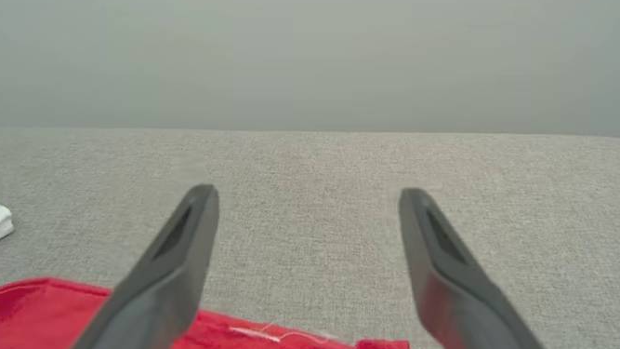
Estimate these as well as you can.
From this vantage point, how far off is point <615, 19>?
Around 0.532 m
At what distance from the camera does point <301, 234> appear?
Around 0.301 m
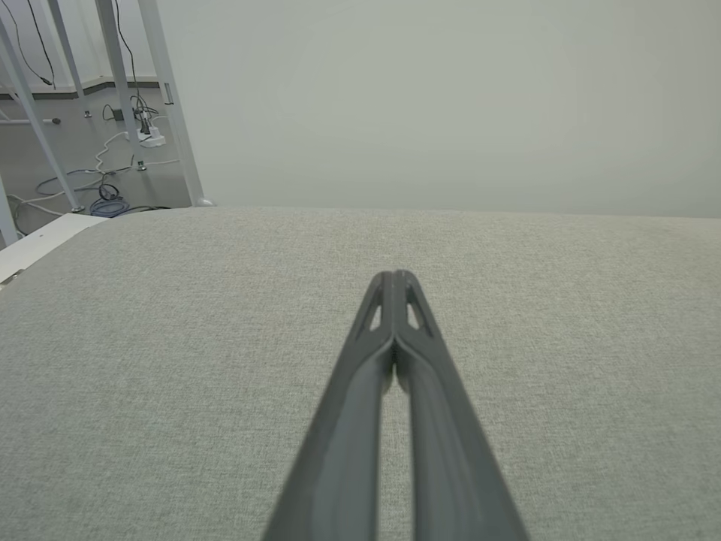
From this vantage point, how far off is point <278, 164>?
Around 0.688 m
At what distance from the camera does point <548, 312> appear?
Around 0.294 m
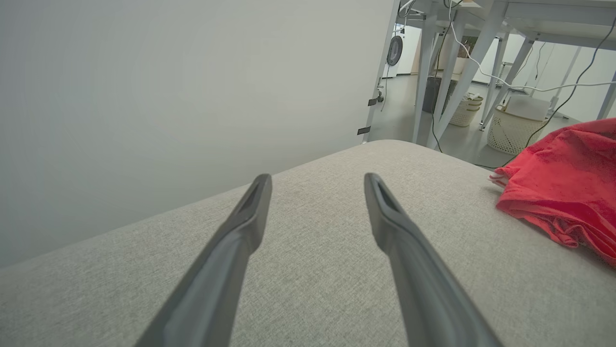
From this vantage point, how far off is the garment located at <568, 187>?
Around 0.283 m
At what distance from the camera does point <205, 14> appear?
Around 0.372 m
